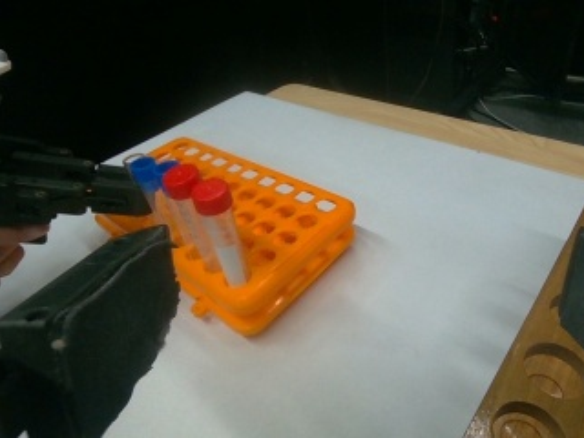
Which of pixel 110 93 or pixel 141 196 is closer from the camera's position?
pixel 141 196

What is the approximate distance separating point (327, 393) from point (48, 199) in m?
0.204

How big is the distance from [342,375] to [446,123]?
0.384 meters

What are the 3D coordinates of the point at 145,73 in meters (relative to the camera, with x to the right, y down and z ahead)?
(-0.404, -0.403, 1.135)

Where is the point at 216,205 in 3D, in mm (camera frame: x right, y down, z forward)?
(-39, -7, 214)

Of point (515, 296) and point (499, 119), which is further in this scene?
point (499, 119)

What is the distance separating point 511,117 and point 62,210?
182.2cm

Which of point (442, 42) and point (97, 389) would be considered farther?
point (442, 42)

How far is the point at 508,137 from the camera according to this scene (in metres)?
0.455

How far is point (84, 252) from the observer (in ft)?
1.295

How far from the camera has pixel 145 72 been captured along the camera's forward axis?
113.3 cm

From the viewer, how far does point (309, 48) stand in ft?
5.277

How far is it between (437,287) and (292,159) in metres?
0.240

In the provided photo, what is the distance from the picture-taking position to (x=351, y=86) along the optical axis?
167.2 cm

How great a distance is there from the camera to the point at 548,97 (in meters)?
1.458

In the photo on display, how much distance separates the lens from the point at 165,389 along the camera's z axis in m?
0.264

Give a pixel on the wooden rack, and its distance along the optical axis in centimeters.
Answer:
(570,364), 14.2 centimeters

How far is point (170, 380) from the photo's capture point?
26.9cm
